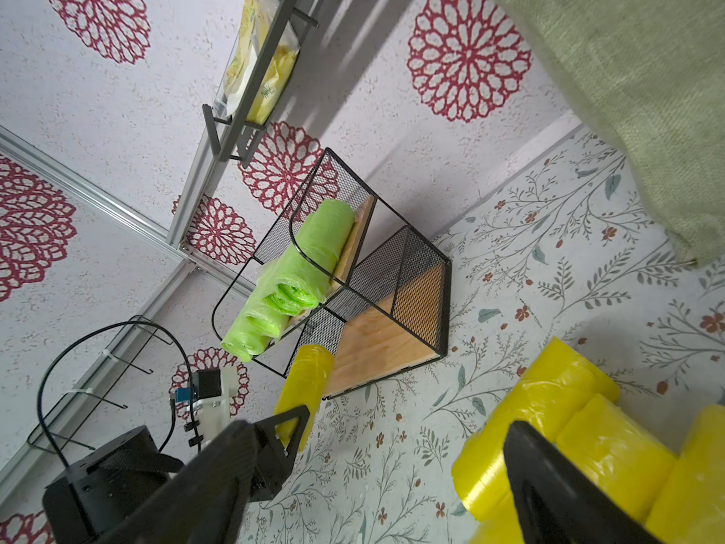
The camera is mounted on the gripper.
How far ahead along the tool axis is the loose yellow rolls located at [558, 391] from the TCP in mm? Roughly is fine. Just the number.

94

How far must I translate sideways so my jaws align with the loose yellow rolls located at [558, 391] in mm? Roughly is fine.

126 right

